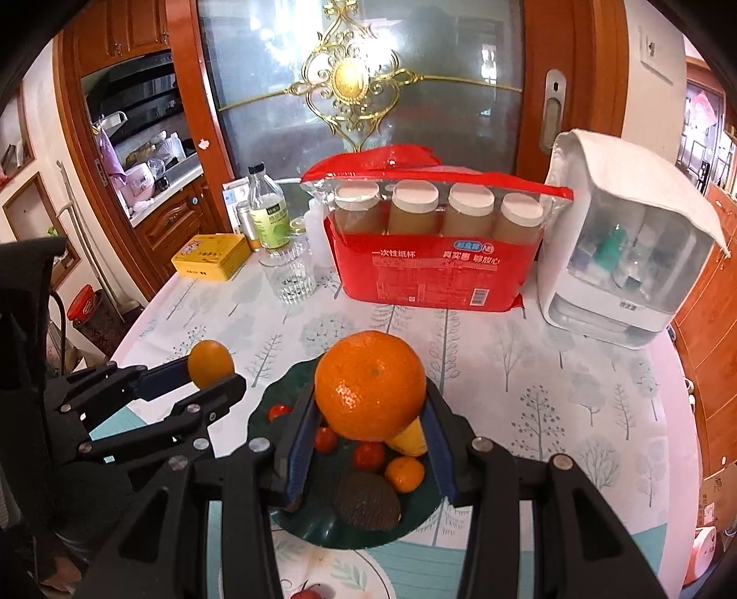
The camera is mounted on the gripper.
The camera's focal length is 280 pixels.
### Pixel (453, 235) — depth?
I'd say 315 mm.

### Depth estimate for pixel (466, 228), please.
Roughly 306 mm from the viewpoint.

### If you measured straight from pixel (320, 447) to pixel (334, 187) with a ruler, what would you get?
It comes to 301 mm.

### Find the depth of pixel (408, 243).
Its depth is about 333 mm.

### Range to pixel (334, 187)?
It's about 311 mm away.

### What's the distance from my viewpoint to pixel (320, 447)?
Depth: 283 mm.

